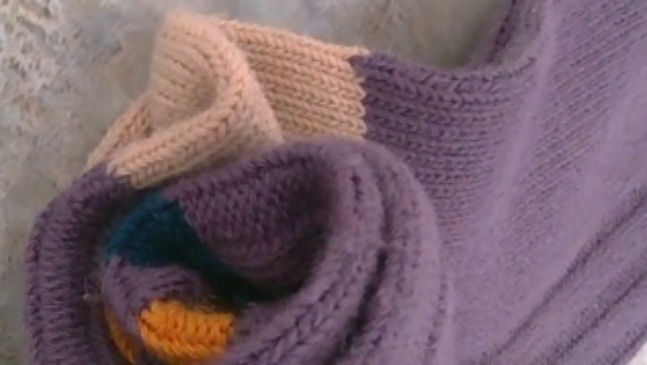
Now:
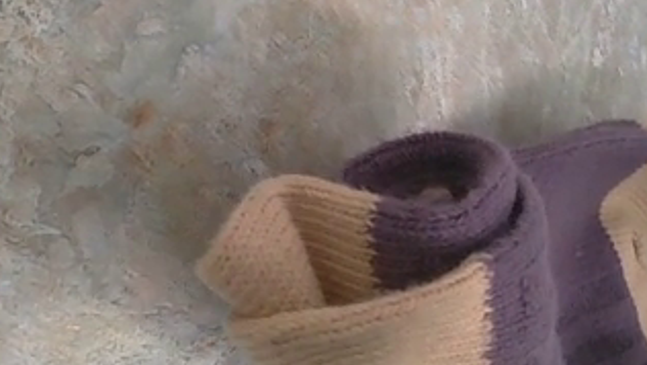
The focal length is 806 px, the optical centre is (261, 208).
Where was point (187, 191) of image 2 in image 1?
hidden
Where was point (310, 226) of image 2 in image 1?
moved
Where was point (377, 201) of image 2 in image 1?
moved
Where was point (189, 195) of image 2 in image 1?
hidden
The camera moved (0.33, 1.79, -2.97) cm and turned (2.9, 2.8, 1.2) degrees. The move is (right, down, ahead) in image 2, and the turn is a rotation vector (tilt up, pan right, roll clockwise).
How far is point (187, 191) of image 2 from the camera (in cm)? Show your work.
Same point in image 1: hidden, so can't triangulate
Estimated depth ≈ 13.9 cm
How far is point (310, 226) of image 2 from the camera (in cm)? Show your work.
Same point in image 1: it moved, so can't triangulate
Estimated depth ≈ 12.7 cm
